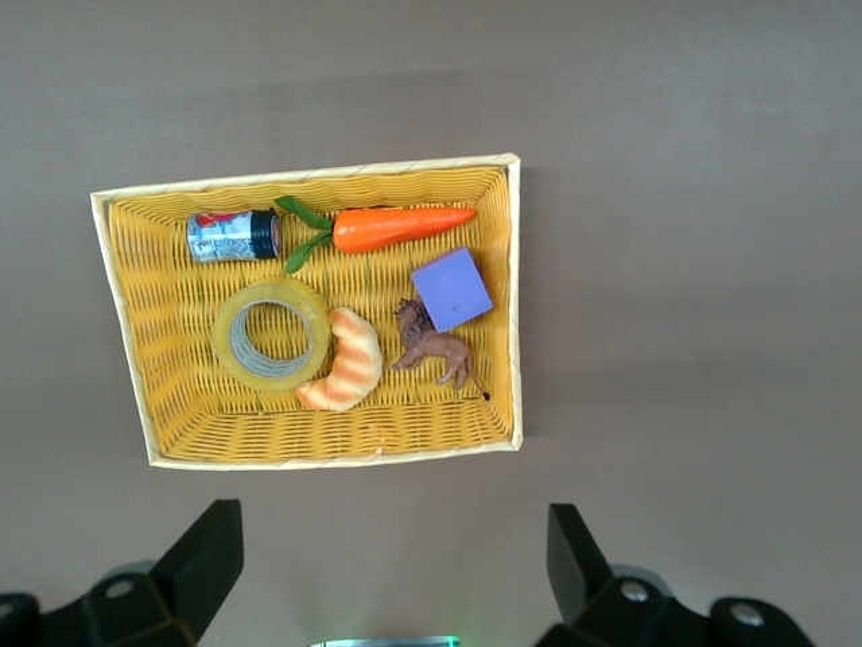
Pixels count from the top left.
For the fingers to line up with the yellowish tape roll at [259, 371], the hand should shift 16 centimetres to the left.
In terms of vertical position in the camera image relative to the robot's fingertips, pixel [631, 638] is further down.
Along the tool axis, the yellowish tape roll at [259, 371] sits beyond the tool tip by 37 centimetres.
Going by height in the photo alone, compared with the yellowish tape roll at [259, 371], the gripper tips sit lower.
